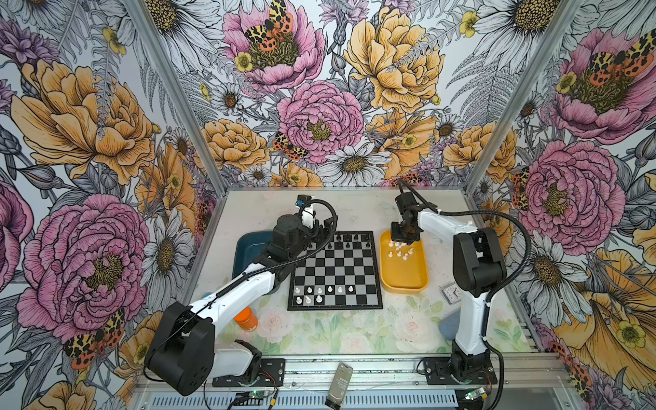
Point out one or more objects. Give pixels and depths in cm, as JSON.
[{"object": "black and white chessboard", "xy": [344, 275], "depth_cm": 93.4}, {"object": "aluminium front rail", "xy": [393, 372], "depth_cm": 77.1}, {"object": "silver usb hub", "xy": [340, 386], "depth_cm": 69.7}, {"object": "orange pill bottle", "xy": [246, 318], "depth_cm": 75.8}, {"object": "teal plastic bin", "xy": [248, 245], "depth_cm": 96.1}, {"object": "small white clock", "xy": [450, 292], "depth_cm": 88.9}]
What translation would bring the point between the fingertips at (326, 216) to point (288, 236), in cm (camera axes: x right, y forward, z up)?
-8.2, -20.0, -4.5
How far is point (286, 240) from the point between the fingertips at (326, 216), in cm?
22.7
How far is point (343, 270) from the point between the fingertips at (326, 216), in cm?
24.5
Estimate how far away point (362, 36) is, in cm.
80.1
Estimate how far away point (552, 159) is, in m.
0.801
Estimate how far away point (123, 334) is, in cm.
69.2
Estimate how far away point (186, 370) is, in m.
0.411
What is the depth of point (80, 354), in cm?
57.8
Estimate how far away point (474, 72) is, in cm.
87.8
